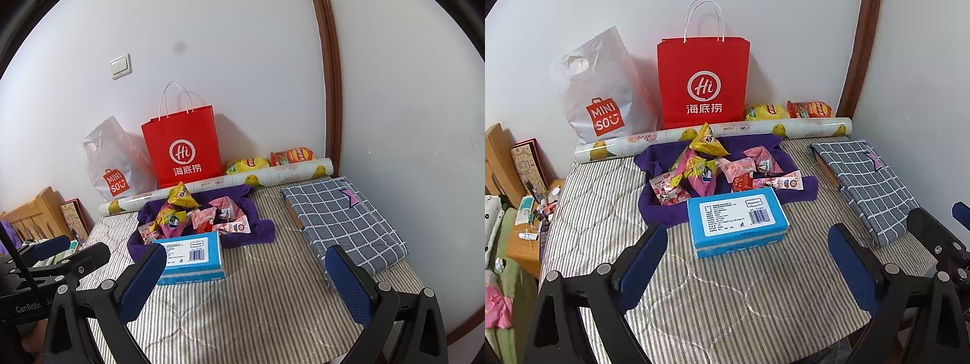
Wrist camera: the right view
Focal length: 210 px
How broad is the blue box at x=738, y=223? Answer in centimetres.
9.9 cm, roughly.

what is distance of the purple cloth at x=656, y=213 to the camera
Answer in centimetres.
About 34.3 cm.

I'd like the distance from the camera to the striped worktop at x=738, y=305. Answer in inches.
It's about 10.6 in away.

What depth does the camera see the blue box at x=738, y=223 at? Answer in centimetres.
It's roughly 32.0 cm from the lens.

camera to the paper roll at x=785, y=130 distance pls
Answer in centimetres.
Approximately 59.3 cm.

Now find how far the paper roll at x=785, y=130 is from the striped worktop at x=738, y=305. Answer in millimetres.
Approximately 470 mm.

